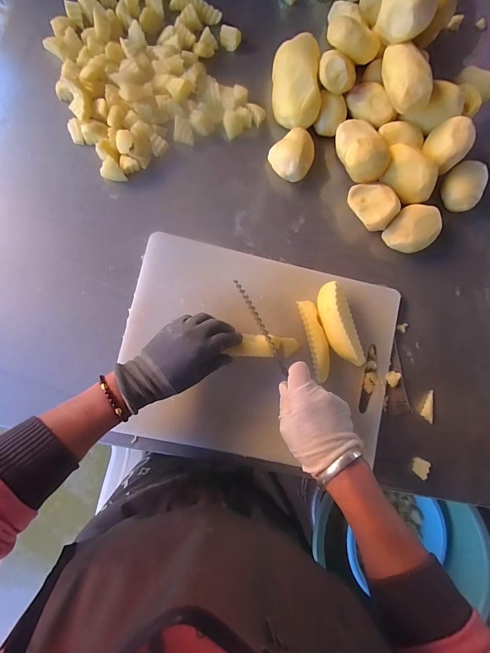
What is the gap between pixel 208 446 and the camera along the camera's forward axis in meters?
0.43

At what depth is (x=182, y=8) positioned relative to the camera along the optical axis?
475 mm

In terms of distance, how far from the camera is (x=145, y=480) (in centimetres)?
49.0

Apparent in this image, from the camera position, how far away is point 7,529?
0.27 metres

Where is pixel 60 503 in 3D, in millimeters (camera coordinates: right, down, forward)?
(-596, 571, 1004)

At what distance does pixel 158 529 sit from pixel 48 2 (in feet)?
2.44

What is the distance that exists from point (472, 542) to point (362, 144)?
932 mm

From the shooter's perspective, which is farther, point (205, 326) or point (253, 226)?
point (253, 226)

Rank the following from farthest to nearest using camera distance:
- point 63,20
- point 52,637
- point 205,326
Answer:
point 63,20, point 205,326, point 52,637

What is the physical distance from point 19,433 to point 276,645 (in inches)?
10.78

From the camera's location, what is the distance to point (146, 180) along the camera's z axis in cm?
46.5

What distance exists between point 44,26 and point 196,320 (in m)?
0.53

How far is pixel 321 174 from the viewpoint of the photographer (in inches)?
21.02

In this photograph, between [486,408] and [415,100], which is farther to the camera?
[486,408]

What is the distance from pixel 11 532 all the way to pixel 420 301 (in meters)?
0.57

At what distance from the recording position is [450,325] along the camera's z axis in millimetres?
491

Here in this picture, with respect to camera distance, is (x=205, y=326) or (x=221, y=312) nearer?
(x=205, y=326)

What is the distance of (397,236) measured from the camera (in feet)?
1.51

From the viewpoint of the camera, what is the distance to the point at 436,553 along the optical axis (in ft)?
2.62

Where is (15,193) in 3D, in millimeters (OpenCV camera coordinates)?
(-325, -188, 439)

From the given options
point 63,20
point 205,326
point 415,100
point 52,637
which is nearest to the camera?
point 52,637

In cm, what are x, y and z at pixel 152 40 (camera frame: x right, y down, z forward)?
(-14.2, -44.1, 47.9)

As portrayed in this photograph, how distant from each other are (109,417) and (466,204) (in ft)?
1.91
